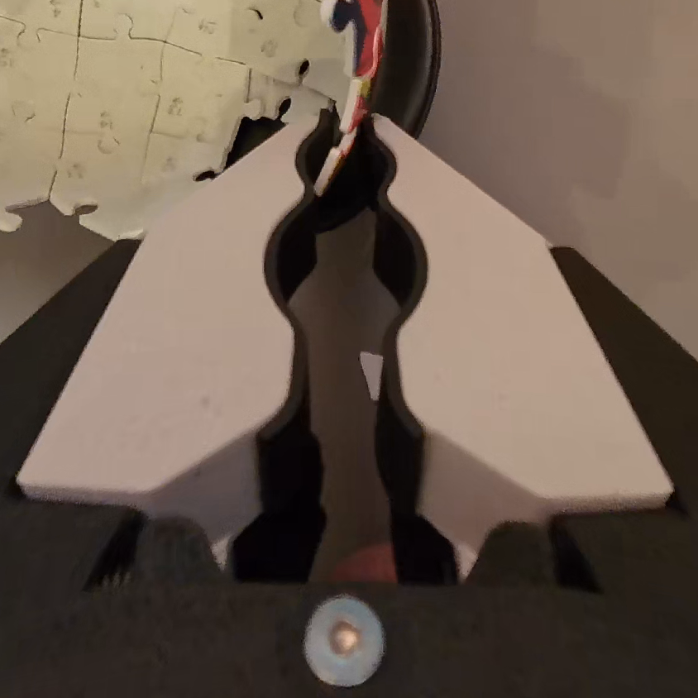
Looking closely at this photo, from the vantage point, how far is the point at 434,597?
5.9cm

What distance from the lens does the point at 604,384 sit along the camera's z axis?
0.257ft

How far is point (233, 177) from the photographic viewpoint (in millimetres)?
105

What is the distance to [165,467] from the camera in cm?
7.0

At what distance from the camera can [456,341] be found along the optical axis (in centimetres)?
8.2

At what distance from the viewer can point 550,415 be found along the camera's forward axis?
0.08 metres

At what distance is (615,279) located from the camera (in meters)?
0.13
